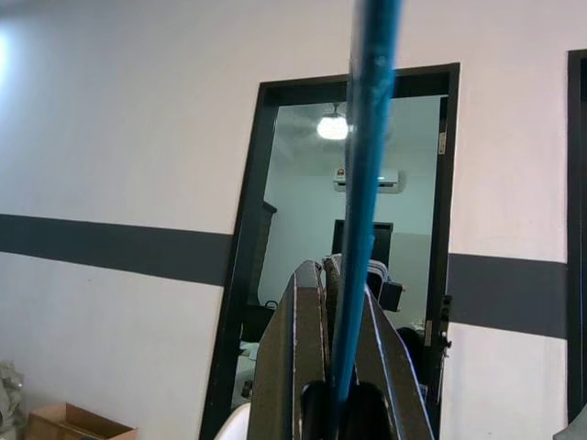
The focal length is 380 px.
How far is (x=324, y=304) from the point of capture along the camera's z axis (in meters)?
0.079

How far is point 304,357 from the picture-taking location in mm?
67

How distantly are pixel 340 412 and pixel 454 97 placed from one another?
133.0 centimetres

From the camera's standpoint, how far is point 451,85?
4.023ft

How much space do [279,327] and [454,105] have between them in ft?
4.279

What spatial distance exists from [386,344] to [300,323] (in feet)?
0.055

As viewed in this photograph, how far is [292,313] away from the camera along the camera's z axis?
0.076 meters

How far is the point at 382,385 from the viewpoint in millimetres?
63

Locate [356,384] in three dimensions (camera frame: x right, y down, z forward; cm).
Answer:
(1.0, 2.9, 6.4)

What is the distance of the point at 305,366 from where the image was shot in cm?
6.5

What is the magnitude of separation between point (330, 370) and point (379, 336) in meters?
0.012

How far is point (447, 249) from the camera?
3.685 ft

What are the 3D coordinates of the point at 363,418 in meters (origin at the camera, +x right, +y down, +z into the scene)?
(0.011, 0.033, 0.062)

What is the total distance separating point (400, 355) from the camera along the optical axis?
2.73 inches

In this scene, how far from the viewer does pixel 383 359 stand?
0.067 metres

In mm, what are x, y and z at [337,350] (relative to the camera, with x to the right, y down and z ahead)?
(7, 23, 65)
